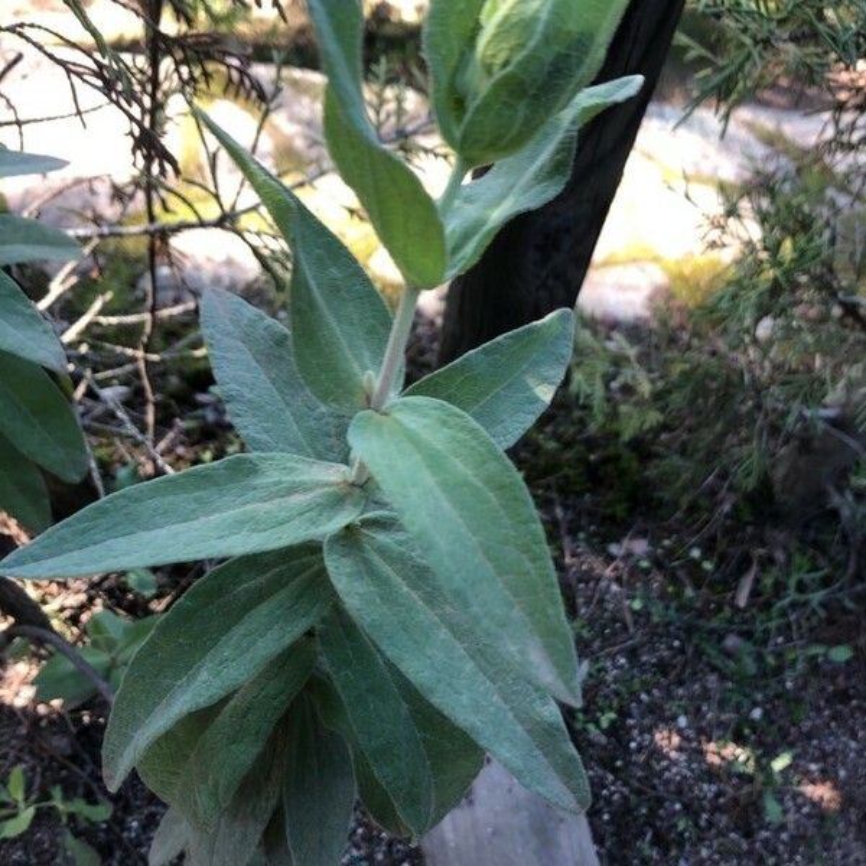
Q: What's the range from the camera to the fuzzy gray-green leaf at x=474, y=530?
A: roughly 323 mm
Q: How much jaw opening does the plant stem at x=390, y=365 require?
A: roughly 4 mm
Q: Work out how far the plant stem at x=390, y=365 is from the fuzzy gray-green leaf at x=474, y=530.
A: roughly 63 mm
